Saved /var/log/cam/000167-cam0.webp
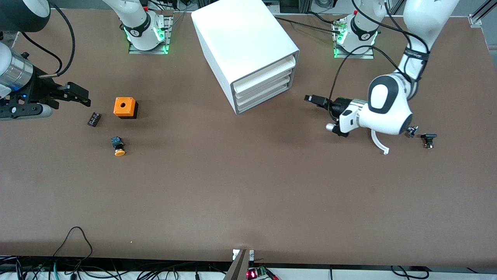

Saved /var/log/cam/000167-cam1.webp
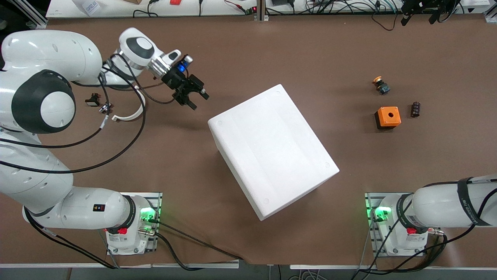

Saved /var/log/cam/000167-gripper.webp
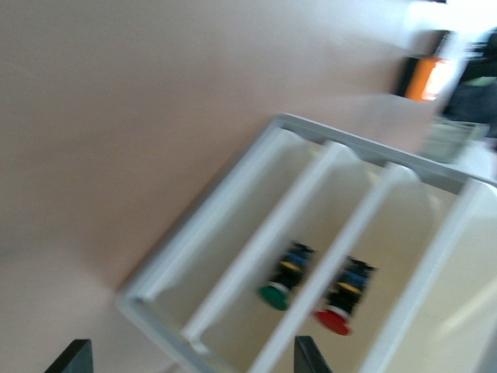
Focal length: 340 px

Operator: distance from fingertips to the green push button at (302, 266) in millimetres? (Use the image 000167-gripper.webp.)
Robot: 239
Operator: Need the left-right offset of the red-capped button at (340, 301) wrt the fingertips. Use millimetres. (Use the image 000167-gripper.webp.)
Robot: right 136
